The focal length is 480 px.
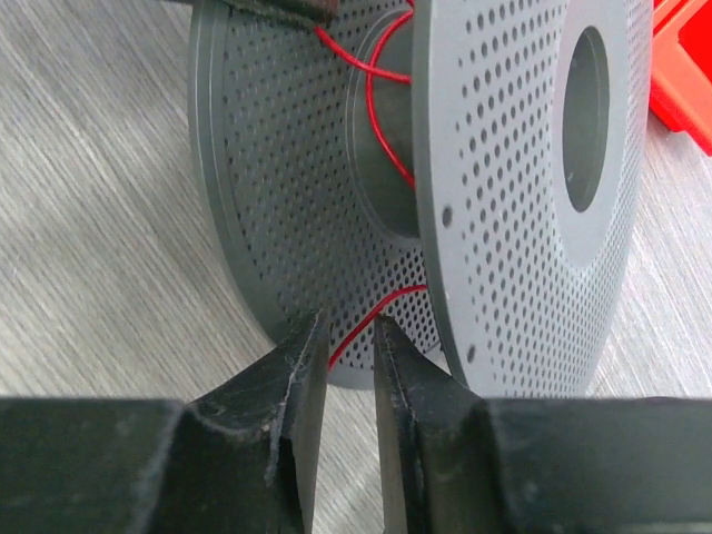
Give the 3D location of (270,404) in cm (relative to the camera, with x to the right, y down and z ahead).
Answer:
(-1.4, 2.2, 7.8)

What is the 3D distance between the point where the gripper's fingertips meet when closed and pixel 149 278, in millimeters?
76

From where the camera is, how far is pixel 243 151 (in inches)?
4.82

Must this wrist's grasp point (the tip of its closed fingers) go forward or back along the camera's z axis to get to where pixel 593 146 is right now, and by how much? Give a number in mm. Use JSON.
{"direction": "forward", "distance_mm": 20}

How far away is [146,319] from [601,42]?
175 mm

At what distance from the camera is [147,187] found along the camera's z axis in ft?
0.573

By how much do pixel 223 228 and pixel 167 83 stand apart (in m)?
0.095

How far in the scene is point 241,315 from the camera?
0.613 ft

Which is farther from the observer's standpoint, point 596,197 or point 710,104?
point 710,104

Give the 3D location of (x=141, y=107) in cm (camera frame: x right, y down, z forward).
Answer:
(-7.9, -5.9, 17.7)

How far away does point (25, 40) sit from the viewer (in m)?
0.161

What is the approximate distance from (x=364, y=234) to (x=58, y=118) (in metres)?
0.112

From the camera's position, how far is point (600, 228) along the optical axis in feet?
0.560

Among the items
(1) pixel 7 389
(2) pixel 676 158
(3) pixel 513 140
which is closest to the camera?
(3) pixel 513 140

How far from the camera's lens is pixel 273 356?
105mm

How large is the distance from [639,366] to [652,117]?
188 mm

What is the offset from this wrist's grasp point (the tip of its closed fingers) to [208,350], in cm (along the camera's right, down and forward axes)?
(-5.2, 1.4, 2.9)

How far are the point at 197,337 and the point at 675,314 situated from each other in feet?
1.097

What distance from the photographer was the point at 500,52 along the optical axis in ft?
0.296

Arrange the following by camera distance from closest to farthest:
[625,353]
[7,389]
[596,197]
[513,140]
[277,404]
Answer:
1. [277,404]
2. [513,140]
3. [7,389]
4. [596,197]
5. [625,353]

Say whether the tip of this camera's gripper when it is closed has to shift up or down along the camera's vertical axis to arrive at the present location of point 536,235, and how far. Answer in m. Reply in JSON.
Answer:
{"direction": "up", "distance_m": 0.025}

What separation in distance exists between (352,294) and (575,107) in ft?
0.326

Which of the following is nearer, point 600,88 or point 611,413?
point 611,413

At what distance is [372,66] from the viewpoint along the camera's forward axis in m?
0.149

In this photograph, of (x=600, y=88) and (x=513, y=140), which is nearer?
(x=513, y=140)

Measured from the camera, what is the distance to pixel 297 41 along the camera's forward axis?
0.428 feet

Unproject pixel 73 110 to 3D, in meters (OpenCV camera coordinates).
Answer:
(-0.098, -0.054, 0.166)
